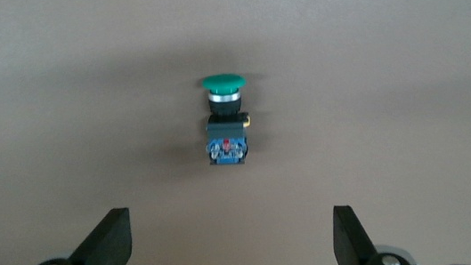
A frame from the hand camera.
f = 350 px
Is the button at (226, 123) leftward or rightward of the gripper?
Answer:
left
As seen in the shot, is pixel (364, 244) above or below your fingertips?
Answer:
below
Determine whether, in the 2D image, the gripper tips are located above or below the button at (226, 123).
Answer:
below
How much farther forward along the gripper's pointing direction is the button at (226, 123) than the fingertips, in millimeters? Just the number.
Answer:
149
